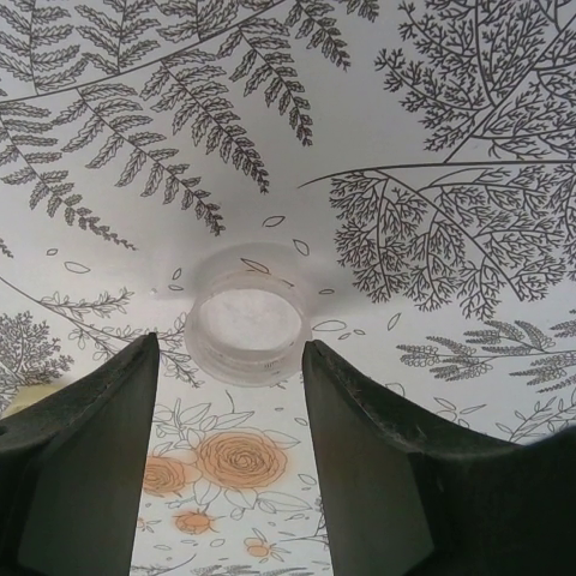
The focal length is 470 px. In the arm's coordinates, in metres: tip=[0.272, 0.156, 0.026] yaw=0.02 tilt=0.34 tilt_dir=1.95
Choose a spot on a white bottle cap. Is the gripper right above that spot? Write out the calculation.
White bottle cap: pixel (246, 322)
Where the gripper would land: (236, 317)
Offset right in the image ≈ 0.004 m
Offset up in the image ≈ -0.002 m
Image right, in the arm's axes = (cos(yaw), sin(yaw)) = (cos(0.02), sin(0.02)) = (1.000, 0.020)
Image up, in the arm's axes = (-sin(yaw), cos(yaw)) = (-0.020, 1.000)
Move = offset right · image right + offset up · image up = 0.004 · (1.000, 0.020) + (-0.002) · (-0.020, 1.000) = (0.004, -0.002) m
Goal = tip + move = (0.272, 0.156) + (0.004, -0.002) = (0.276, 0.154) m
Distance to move = √(0.004² + (-0.002)²) = 0.004 m
Lined up (within 0.02 m)? 0.004 < 0.02, so yes
